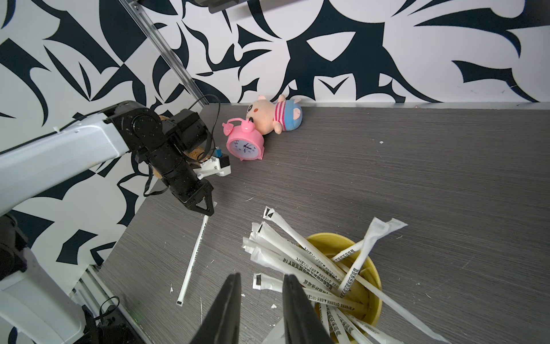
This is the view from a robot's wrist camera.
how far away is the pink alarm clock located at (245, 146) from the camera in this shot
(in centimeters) 53.9 cm.
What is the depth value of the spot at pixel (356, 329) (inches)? 8.0 in.
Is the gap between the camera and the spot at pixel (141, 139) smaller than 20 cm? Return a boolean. False
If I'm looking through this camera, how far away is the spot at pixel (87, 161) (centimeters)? 29.4 cm.
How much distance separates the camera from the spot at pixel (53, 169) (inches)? 10.7 in.
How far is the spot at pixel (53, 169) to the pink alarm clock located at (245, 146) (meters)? 0.369 m.
